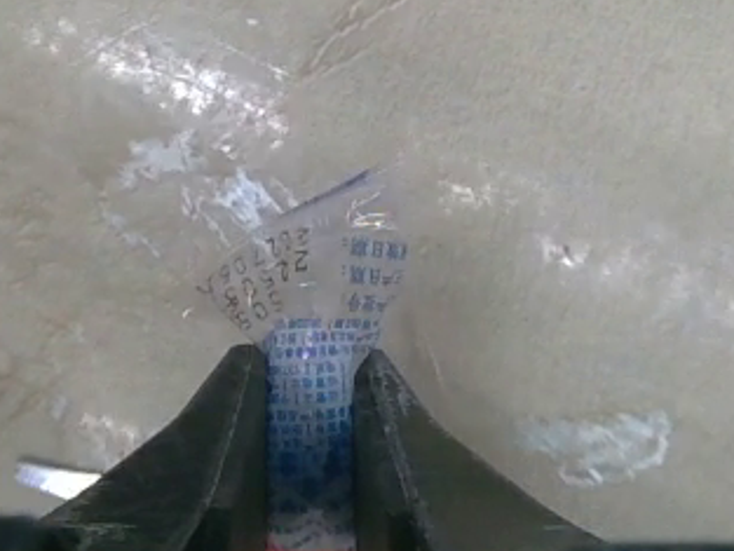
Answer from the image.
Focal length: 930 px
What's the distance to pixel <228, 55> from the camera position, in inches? 7.2in, roughly.
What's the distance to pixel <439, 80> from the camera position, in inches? 7.1in, roughly.
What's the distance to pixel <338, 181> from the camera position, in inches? 7.1in, roughly.
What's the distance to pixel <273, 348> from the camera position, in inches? 5.4in, roughly.
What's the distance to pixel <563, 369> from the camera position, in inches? 7.0in, roughly.
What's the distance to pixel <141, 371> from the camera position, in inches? 7.3in, roughly.
